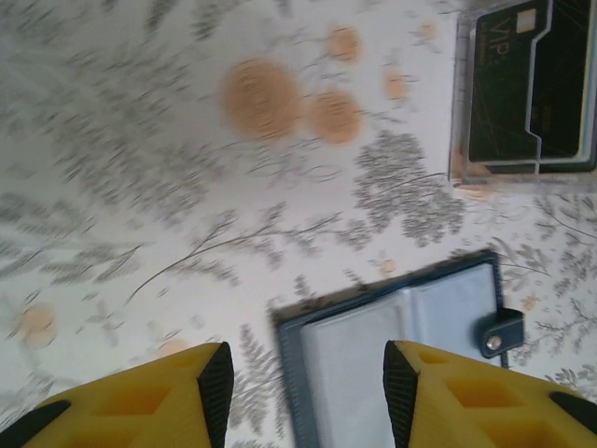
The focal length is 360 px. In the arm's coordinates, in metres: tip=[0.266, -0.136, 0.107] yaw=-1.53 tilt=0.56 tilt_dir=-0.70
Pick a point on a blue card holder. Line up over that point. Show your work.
Blue card holder: at (446, 307)
Spot straight below the gripper: (232, 286)
Error right in the picture: about 0.128 m
Error up in the picture: about -0.022 m
Picture right, in the arm's axes = (cos(yaw), sin(yaw)) = (cos(-1.53), sin(-1.53)) = (0.041, -0.999)
Picture up, in the arm's axes = (-sin(yaw), cos(yaw)) = (0.999, 0.041)
Move = error right * picture right + error up * picture up = 0.128 * (0.041, -0.999) + (-0.022) * (0.999, 0.041) = (-0.017, -0.129) m
Target = tip + move = (0.266, -0.136) + (-0.017, -0.129) = (0.249, -0.265) m
Distance to move = sqrt((-0.017)^2 + (-0.129)^2) = 0.130 m
Lined up before moving (within 0.02 m)? 0.130 >= 0.02, so no
